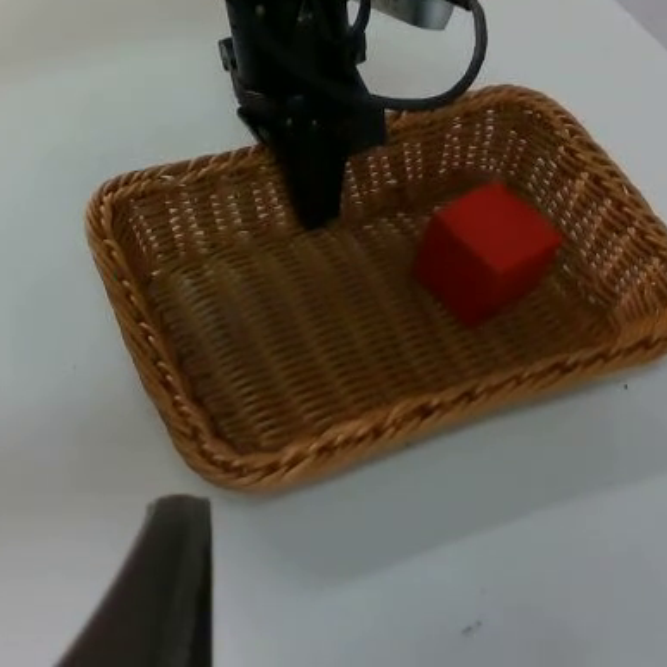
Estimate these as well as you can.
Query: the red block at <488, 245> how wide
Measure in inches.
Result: Approx. 2.8in.
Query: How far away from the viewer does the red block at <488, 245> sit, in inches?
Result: Approx. 21.7in.
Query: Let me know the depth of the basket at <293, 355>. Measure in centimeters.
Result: Approx. 56.5cm.
